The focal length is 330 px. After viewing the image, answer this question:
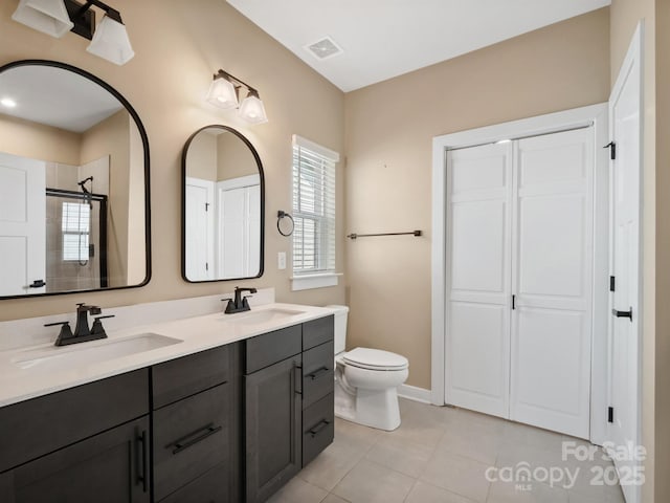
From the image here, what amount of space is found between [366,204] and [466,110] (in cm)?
107

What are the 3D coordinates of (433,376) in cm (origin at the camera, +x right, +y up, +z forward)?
(79, -100, 265)

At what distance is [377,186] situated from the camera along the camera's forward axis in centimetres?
293

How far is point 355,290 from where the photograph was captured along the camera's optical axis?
10.0ft

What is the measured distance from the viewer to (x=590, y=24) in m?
2.08

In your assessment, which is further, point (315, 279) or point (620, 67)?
point (315, 279)

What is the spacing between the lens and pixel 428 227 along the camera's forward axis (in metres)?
2.66

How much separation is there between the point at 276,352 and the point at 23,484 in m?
0.91

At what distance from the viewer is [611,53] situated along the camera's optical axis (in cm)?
199

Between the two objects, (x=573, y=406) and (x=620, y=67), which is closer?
(x=620, y=67)

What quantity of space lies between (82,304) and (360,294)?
2099 millimetres

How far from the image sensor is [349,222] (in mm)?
3088

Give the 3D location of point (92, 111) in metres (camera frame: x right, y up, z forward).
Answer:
(-1.04, 0.60, 1.43)

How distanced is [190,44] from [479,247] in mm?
2291

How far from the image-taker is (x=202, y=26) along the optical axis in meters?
1.87

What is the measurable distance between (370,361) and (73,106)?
2.12 metres

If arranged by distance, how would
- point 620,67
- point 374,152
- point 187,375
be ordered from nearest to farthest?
point 187,375 → point 620,67 → point 374,152

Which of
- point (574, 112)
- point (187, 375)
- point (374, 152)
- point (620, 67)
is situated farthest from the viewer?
point (374, 152)

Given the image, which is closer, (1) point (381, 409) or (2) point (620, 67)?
(2) point (620, 67)

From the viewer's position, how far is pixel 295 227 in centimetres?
256

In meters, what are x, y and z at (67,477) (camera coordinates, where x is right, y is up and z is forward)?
(-0.73, -0.62, 0.91)

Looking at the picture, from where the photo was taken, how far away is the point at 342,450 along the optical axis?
2064 millimetres

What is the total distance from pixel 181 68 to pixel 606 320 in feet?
9.38
